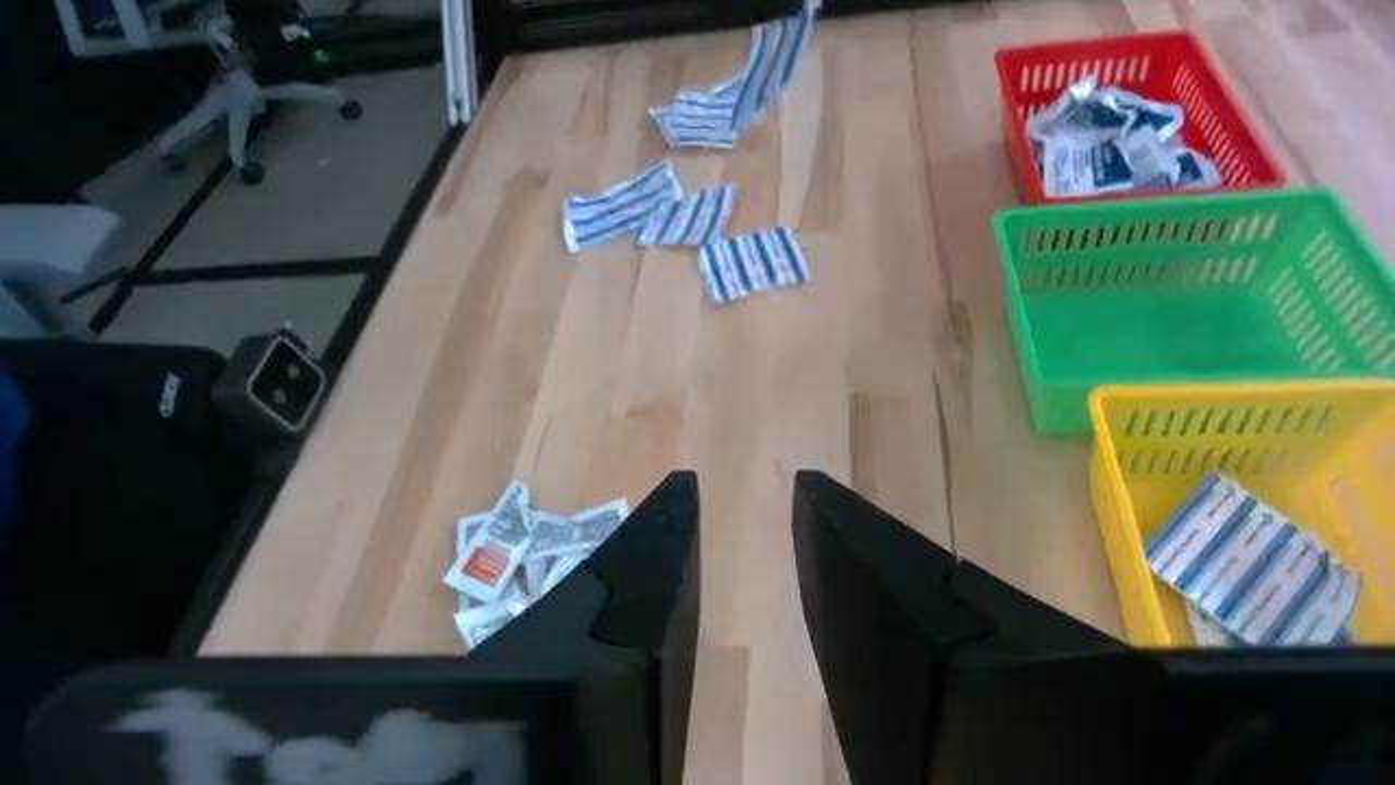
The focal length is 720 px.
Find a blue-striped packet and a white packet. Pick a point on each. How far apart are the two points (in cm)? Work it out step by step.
Blue-striped packet: pixel (602, 216), depth ≈ 50.0 cm
White packet: pixel (487, 565), depth ≈ 34.4 cm
Offset in the image plane ≈ 20.9 cm
Depth offset = 50.0 - 34.4 = 15.6 cm
Straight-line distance = sqrt(offset in the image plane^2 + depth offset^2) = sqrt(20.9^2 + 15.6^2) = 26.1 cm
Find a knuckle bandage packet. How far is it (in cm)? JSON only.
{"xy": [1267, 587], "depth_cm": 27.4}
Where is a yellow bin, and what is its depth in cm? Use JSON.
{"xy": [1295, 437], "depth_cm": 28.8}
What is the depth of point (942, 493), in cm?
33.3
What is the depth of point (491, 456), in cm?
39.0
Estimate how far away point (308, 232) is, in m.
2.063
